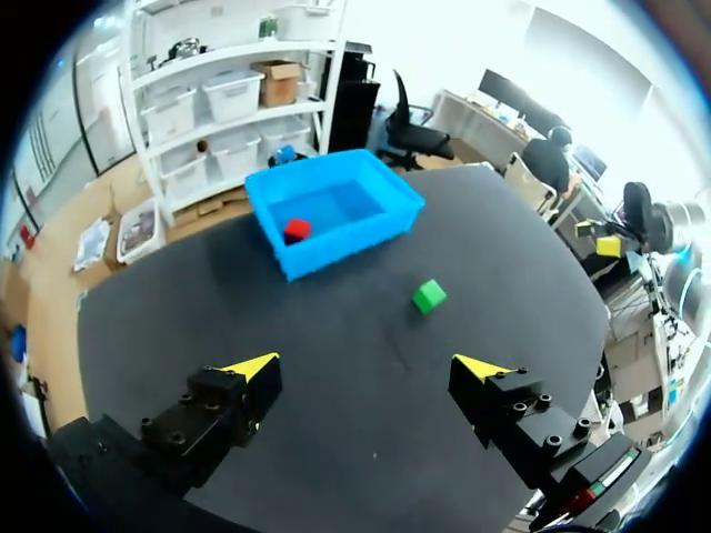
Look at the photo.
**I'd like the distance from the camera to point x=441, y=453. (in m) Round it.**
approx. 0.21 m

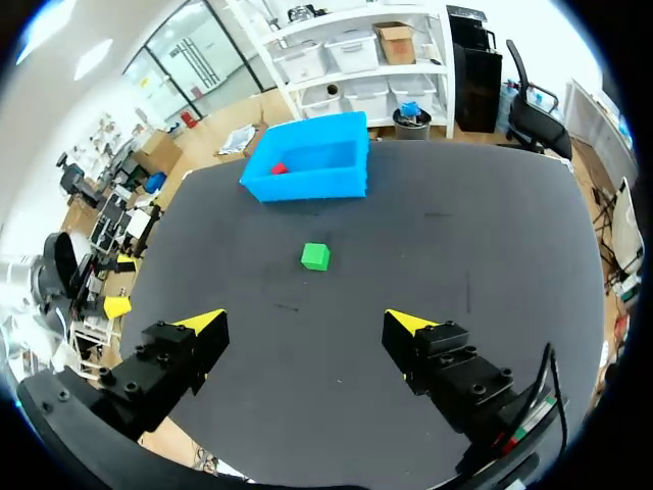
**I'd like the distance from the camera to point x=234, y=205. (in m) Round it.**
approx. 0.46 m

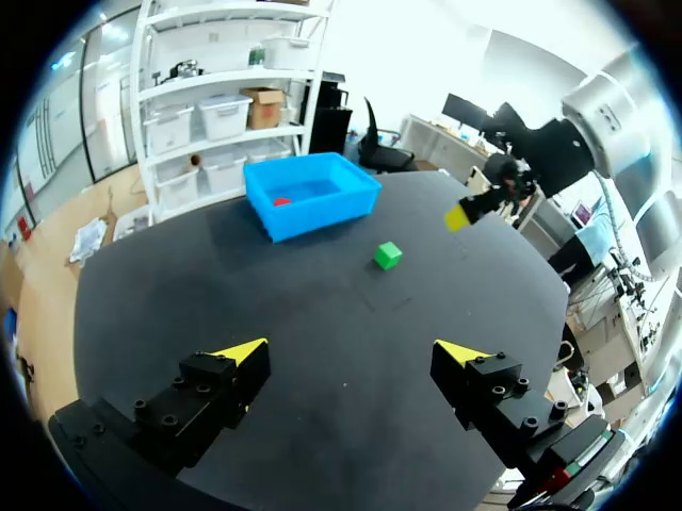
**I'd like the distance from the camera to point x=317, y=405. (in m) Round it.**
approx. 0.21 m

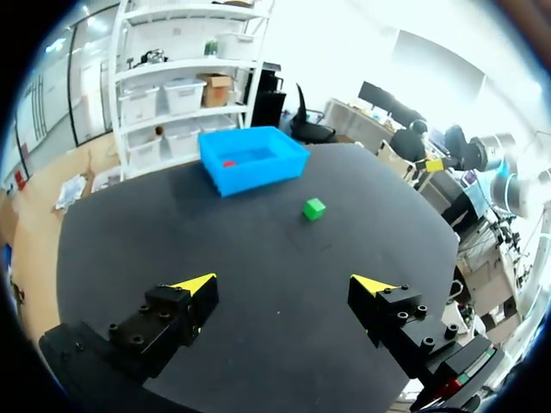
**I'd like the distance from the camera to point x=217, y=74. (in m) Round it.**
approx. 1.15 m

